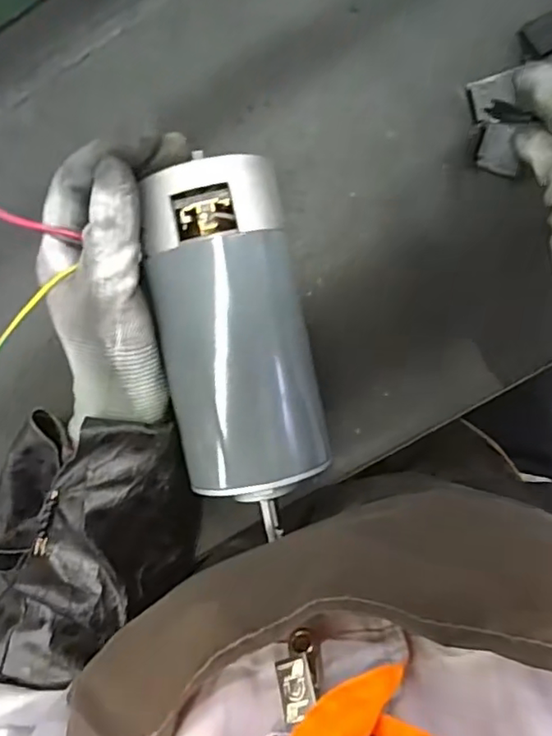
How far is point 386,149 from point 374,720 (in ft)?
0.995

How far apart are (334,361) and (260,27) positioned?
7.90 inches

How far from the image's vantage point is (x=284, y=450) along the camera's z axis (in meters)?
0.326

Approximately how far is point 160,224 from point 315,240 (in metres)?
0.109

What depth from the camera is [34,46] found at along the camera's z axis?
0.368m

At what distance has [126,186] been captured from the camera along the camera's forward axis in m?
0.285

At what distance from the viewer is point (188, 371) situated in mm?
322

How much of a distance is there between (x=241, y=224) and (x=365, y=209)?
0.347 ft

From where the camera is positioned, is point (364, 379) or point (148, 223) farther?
point (364, 379)

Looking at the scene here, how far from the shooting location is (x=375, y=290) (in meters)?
0.382

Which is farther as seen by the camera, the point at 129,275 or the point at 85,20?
the point at 85,20

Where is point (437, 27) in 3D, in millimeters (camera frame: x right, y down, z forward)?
(91, -194, 367)

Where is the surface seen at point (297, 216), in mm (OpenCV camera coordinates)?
(12, -90, 370)

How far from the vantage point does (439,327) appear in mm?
388

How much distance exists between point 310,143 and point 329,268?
0.241 feet

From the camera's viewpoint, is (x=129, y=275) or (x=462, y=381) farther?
(x=462, y=381)

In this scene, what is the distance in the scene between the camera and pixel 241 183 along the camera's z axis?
30.0 centimetres

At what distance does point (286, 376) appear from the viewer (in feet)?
1.064

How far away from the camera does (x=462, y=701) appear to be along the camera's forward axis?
0.197 metres

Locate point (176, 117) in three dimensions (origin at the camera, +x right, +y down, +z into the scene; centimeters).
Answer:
(-6.0, -14.9, 36.7)

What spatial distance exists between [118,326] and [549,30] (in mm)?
288
